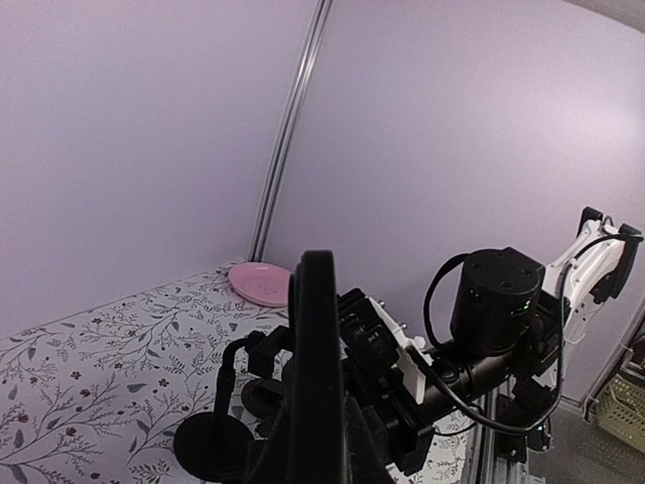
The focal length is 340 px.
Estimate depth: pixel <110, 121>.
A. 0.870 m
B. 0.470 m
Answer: B.
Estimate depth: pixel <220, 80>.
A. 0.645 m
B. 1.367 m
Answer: A.
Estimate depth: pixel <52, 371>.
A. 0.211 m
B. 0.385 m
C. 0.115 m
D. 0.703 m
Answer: B.
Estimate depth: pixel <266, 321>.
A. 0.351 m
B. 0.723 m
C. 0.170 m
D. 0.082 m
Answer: B.
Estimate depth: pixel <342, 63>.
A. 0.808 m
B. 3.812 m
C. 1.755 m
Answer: A.
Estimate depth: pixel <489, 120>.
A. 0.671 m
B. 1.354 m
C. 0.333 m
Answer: A.
